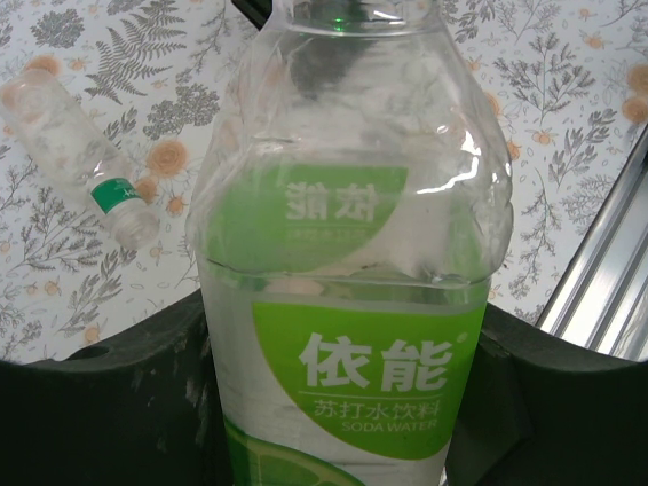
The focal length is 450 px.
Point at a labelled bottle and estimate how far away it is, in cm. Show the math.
Position in the image: (87, 167)
Opposite edges: (54, 183), (105, 138)
Size in the image = √((105 − 54)² + (183 − 138)²) = 68 px
True size ≈ 6.6 cm
Depth = focal length × true size ÷ size in the image = 450 × 6.6 ÷ 68 = 43.7 cm
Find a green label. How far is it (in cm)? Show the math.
Position in the image: (115, 190)
Opposite edges: (96, 201), (130, 185)
Size in the image = √((130 − 96)² + (201 − 185)²) = 38 px
True size ≈ 3.1 cm
Depth = focal length × true size ÷ size in the image = 450 × 3.1 ÷ 38 = 36.7 cm
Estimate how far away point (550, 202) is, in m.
0.429
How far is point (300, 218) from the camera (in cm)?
7.8
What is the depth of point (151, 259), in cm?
42.2
